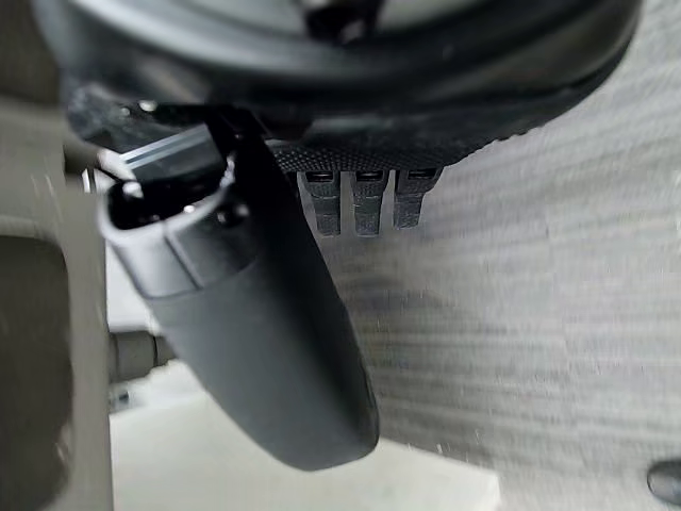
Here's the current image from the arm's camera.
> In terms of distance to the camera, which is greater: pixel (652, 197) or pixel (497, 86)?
pixel (652, 197)
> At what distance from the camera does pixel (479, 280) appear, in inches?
23.8 inches
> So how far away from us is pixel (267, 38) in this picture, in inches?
1.5 inches
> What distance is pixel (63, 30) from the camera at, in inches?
1.5 inches
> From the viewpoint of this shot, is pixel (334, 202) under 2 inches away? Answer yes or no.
no
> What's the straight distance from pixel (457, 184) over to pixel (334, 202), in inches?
21.8 inches
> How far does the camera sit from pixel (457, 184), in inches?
24.9 inches
